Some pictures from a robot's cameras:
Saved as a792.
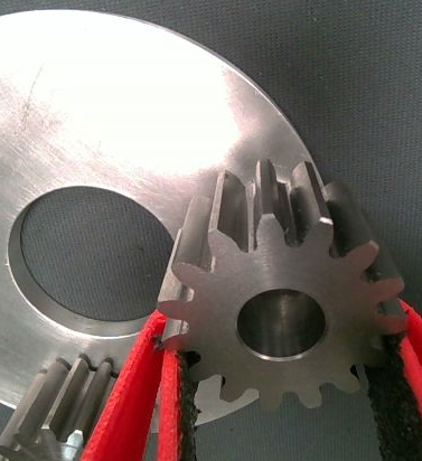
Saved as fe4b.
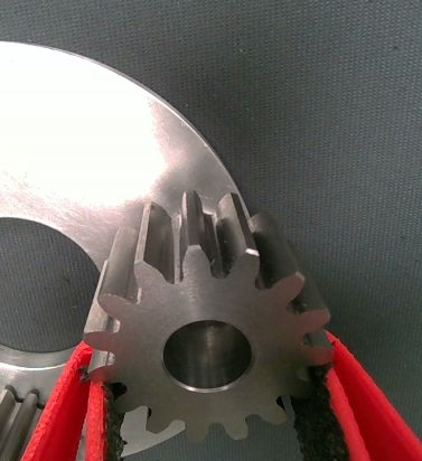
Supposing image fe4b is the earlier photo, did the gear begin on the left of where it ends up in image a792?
Yes
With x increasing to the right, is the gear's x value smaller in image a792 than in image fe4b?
No
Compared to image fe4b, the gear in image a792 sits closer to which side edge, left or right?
Right
